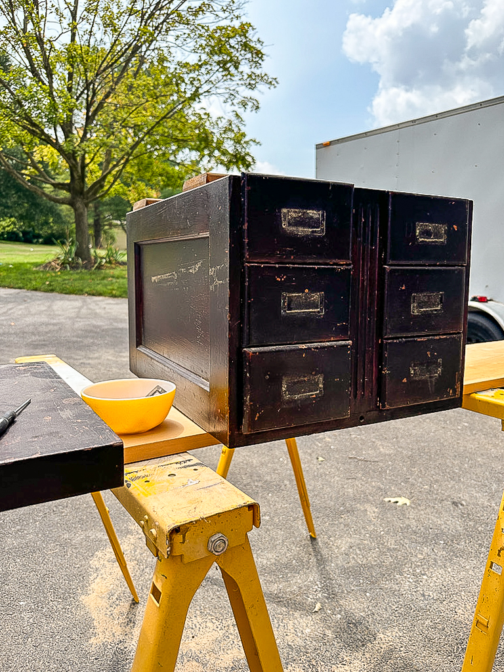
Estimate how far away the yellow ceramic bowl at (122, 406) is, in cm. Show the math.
Edge pixels: (81, 396), (175, 388)
Physical size ≈ 17.5 cm
Size in the image = √((175 - 81)² + (396 - 388)²) = 94 px
Focal length ≈ 520 px
Distance = focal length × physical size / size in the image = 520 × 17.5 / 94 = 96.8 cm
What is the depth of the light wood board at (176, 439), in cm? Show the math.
Edge pixels: (124, 462), (218, 440)
Physical size ≈ 18.3 cm
Size in the image = √((218 - 124)² + (462 - 440)²) = 97 px
Distance = focal length × physical size / size in the image = 520 × 18.3 / 97 = 98.1 cm
